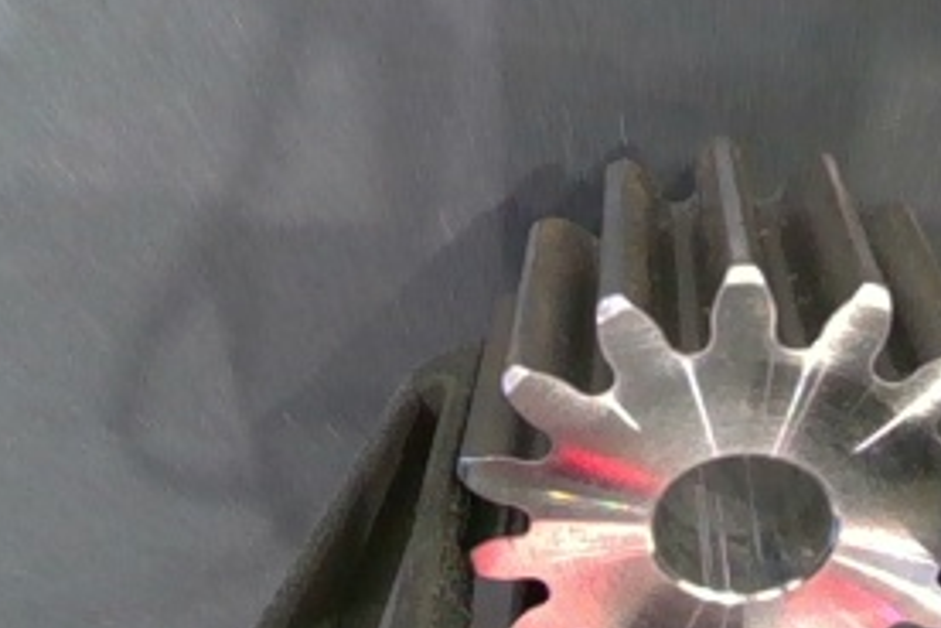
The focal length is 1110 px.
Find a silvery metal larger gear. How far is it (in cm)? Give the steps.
Pixel: (741, 496)
Edge pixels: (548, 588), (892, 314)
Size in the image = √((892 − 548)² + (588 − 314)²) = 440 px
Actual size ≈ 3.9 cm
Depth = focal length × actual size ÷ size in the image = 1110 × 3.9 ÷ 440 = 9.8 cm
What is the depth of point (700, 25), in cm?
12.4
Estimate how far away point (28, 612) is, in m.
0.173
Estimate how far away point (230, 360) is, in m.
0.148
